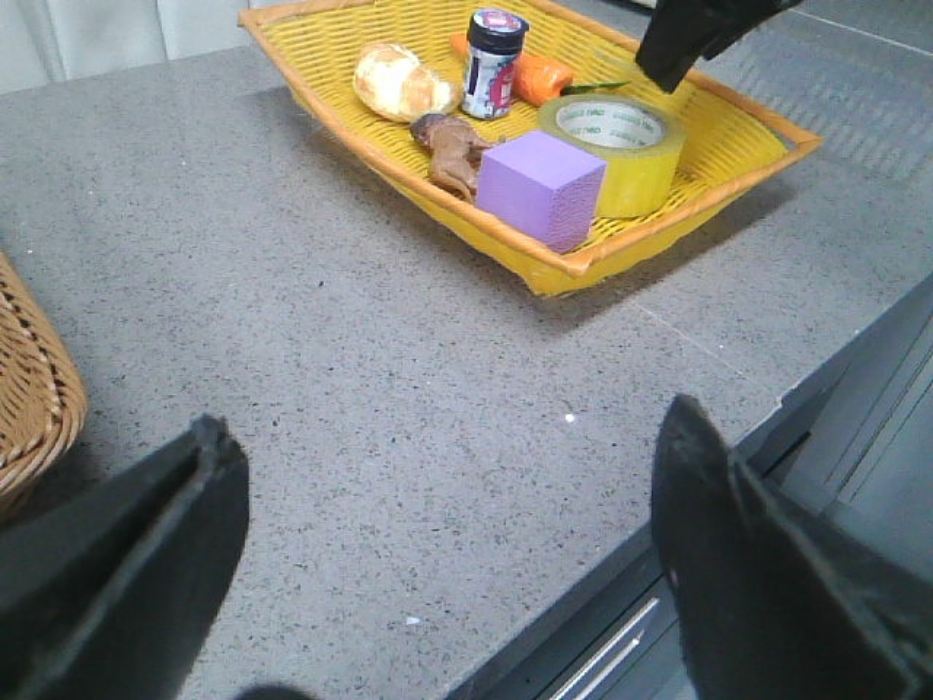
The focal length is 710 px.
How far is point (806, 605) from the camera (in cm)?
7.4
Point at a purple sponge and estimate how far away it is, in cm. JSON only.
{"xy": [540, 187], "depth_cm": 43.9}
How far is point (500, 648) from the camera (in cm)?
29.2
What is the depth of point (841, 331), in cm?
45.9
